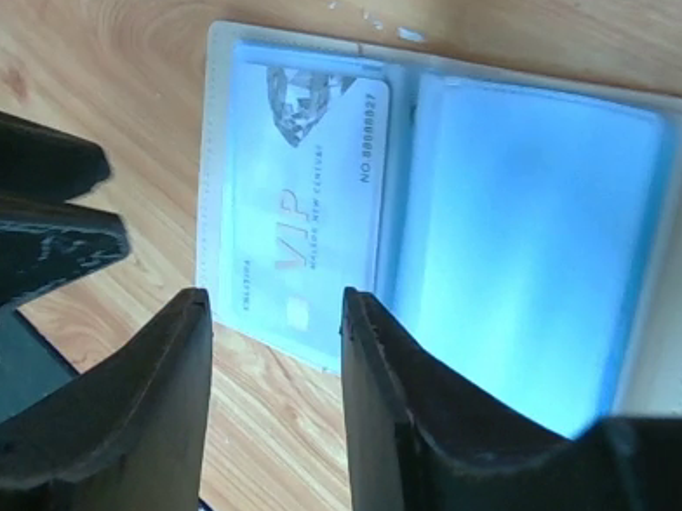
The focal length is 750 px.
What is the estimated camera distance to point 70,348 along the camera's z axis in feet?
1.126

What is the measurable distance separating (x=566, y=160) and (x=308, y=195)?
0.080 metres

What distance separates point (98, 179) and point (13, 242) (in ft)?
0.136

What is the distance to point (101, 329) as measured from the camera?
32.4cm

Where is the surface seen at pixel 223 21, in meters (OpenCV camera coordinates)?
(-0.038, -0.075, 0.234)

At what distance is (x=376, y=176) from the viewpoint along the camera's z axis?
211mm

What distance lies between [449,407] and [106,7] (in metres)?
0.231

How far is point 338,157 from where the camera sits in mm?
217

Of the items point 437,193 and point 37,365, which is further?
point 37,365

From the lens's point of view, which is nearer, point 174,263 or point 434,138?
point 434,138

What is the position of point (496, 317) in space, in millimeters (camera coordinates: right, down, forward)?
(40, 16, 200)

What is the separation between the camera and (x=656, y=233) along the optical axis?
0.569 feet

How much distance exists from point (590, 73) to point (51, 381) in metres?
0.290

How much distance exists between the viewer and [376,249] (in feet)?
0.714

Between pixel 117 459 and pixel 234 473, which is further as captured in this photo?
pixel 234 473

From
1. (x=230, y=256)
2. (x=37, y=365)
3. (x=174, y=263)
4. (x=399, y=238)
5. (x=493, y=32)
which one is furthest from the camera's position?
(x=37, y=365)

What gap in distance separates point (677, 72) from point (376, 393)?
114mm

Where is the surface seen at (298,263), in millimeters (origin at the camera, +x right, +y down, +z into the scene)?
(-14, 2, 238)

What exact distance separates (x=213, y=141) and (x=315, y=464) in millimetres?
118

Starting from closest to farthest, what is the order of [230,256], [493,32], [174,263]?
1. [493,32]
2. [230,256]
3. [174,263]

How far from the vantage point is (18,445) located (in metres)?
0.071

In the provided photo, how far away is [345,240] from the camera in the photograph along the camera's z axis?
0.224m

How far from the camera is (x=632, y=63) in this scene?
16.9 cm
